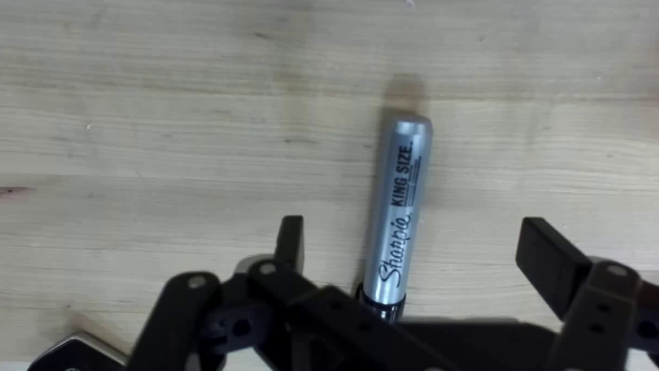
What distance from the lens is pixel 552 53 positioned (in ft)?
0.541

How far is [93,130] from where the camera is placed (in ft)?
0.620

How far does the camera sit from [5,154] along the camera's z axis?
0.643ft

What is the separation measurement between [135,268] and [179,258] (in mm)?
26

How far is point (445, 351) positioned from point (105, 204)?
7.26 inches

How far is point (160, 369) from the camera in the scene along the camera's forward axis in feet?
0.259

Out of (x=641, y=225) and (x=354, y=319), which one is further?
(x=641, y=225)

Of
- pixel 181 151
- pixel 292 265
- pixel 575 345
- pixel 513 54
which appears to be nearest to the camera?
pixel 575 345

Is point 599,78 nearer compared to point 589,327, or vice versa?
point 589,327

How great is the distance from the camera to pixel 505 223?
0.197 meters

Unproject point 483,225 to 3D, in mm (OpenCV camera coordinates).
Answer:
(77, 20, 198)

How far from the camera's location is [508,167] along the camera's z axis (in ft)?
0.609

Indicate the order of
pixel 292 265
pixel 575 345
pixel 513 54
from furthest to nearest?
pixel 513 54 → pixel 292 265 → pixel 575 345

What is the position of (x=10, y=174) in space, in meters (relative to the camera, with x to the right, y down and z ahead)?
(-0.157, -0.006, 0.200)

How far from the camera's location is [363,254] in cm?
20.8

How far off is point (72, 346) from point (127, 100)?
14.8 cm

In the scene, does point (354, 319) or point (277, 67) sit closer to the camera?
point (354, 319)

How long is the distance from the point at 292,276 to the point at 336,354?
33 mm

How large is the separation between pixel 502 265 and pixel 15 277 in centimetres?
26.5

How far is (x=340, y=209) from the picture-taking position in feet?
0.652

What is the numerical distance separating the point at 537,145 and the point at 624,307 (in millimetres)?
104

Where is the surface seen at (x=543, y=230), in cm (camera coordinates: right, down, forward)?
(7.7, 1.6, 14.3)

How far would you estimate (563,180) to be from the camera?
0.612 ft
